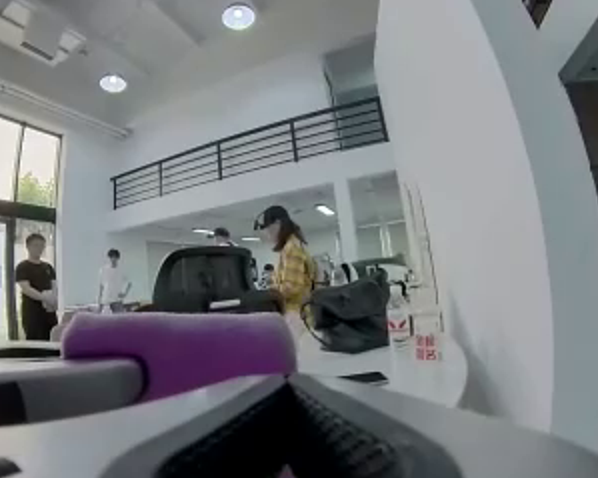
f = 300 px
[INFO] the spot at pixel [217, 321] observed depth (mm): 148
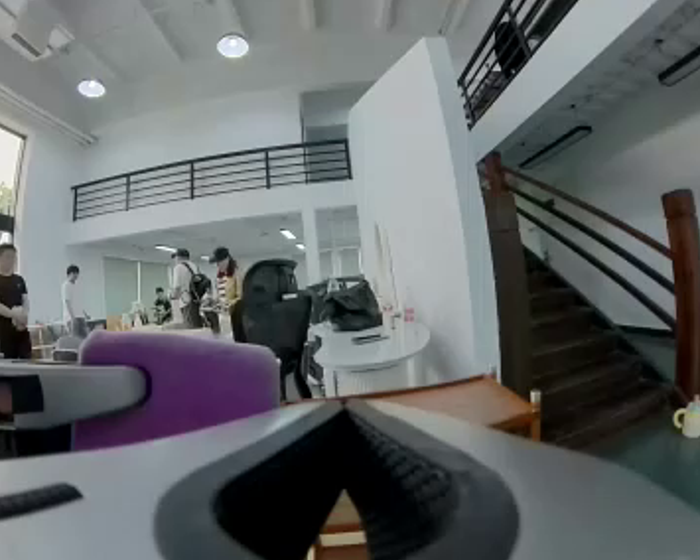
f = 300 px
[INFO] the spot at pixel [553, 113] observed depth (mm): 2216
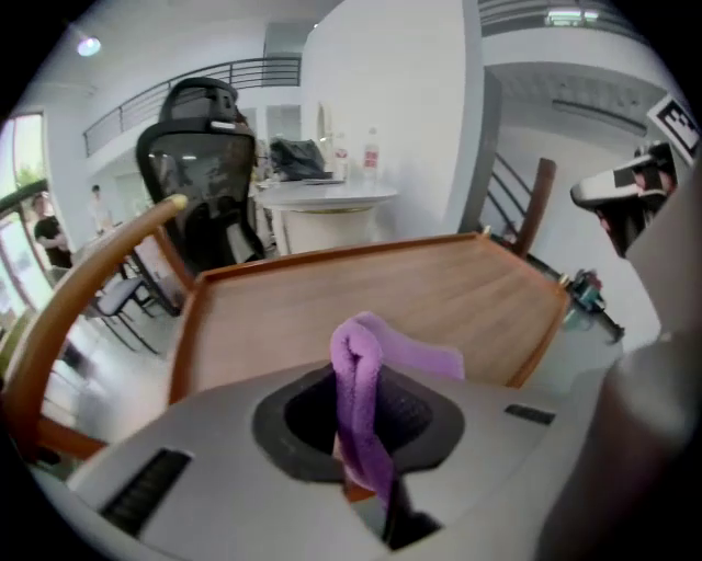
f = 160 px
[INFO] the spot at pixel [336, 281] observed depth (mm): 232
